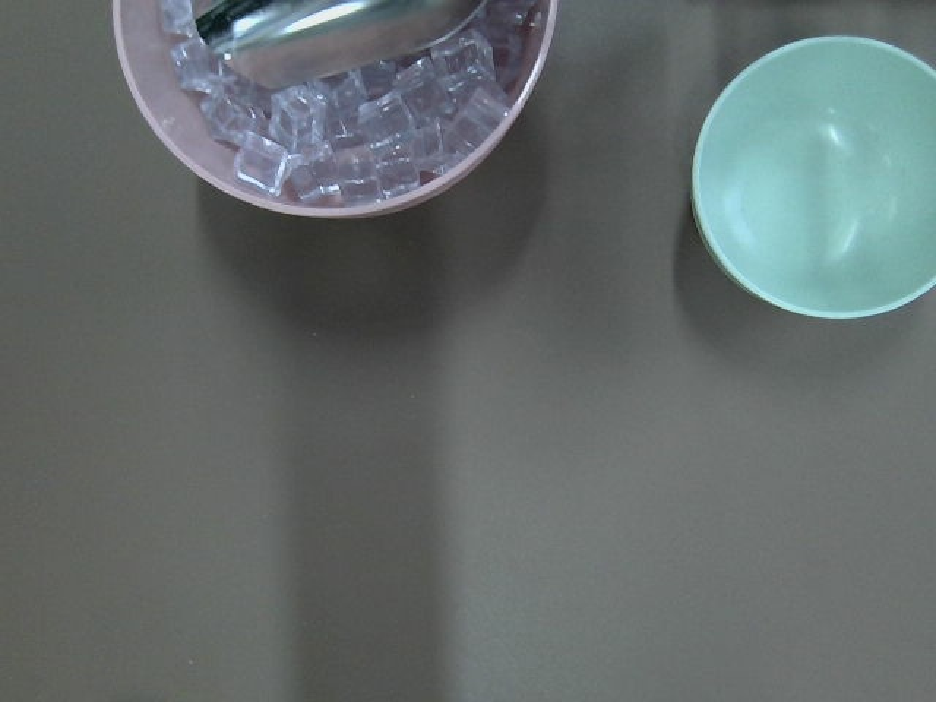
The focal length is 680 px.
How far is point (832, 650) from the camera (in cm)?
36.6
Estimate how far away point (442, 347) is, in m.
0.383
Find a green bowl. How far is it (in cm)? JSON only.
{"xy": [813, 168], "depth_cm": 36.5}
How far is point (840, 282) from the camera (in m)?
0.352
